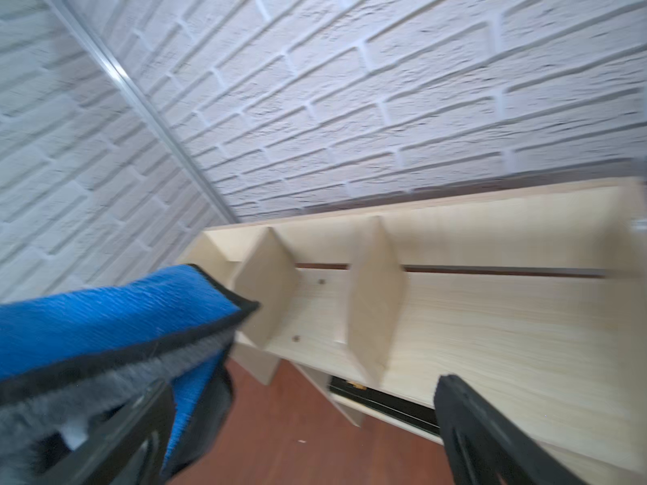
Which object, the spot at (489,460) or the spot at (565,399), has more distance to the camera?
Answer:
The spot at (565,399) is deeper.
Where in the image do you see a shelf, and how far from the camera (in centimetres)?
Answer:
(499,327), 30cm
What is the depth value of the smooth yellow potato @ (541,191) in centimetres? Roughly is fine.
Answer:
I'd need a view that shows the smooth yellow potato, and this one doesn't.
